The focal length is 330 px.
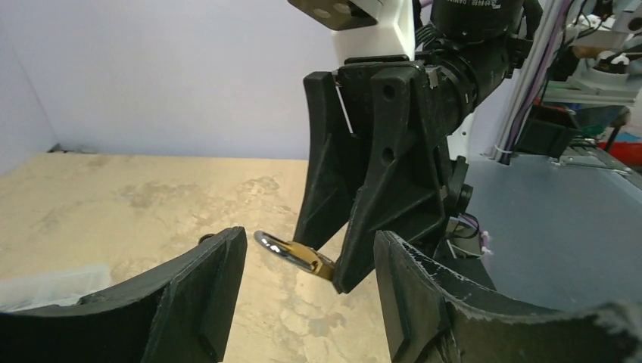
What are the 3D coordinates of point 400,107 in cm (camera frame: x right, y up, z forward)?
(3.7, 3.8, 16.1)

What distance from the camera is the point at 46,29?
2.041ft

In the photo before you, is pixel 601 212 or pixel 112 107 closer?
pixel 601 212

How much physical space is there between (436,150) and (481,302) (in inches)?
5.20

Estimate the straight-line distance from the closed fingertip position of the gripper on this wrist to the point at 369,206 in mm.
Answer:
46

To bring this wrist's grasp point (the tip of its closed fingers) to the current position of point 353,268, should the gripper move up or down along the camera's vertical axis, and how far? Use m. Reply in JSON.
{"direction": "down", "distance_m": 0.023}

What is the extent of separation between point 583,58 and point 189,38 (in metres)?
1.349

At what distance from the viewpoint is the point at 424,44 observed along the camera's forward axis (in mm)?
222

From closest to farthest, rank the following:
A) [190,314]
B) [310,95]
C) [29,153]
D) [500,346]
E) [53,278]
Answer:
1. [500,346]
2. [190,314]
3. [310,95]
4. [53,278]
5. [29,153]

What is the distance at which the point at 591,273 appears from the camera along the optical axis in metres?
0.482

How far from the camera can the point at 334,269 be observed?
186 mm

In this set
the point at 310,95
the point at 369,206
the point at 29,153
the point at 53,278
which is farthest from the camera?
the point at 29,153

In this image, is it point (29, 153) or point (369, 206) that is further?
point (29, 153)

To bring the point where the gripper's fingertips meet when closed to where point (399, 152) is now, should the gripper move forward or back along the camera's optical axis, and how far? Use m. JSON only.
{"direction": "forward", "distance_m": 0.022}

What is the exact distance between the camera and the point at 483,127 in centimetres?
72.5

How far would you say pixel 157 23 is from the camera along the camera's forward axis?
61.4 centimetres

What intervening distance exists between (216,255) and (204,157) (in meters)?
0.661

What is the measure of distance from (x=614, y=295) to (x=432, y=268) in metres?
0.528

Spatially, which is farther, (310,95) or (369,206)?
(310,95)

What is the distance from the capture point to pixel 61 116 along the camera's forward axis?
727 millimetres

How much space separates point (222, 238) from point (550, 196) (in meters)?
0.714

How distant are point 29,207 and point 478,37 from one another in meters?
0.712

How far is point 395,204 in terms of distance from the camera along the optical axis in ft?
0.638

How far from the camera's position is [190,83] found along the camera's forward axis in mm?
680

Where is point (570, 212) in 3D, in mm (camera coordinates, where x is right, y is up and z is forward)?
(457, -53, 602)

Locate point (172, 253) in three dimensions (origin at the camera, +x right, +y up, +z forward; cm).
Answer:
(-23.0, -10.4, 48.4)

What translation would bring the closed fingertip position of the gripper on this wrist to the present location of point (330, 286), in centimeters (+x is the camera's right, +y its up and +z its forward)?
(1.4, -11.7, 30.3)
